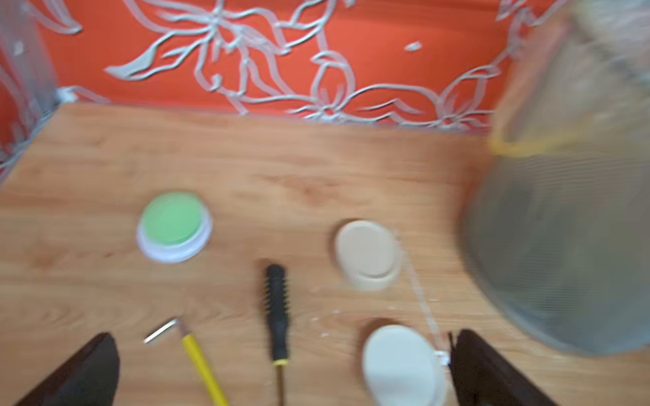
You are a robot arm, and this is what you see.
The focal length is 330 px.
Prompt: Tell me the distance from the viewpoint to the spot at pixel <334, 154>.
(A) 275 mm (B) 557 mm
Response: B

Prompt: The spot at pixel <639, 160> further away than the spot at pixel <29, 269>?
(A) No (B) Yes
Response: A

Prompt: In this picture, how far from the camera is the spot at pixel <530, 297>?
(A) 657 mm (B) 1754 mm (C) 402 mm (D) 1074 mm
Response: C

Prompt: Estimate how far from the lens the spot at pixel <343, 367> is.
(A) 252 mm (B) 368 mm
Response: B

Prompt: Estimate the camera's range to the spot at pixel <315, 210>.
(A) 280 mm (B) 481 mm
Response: B

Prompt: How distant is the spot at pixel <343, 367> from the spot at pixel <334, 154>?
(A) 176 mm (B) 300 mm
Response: B

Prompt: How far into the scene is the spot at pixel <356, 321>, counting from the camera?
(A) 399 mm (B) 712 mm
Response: A

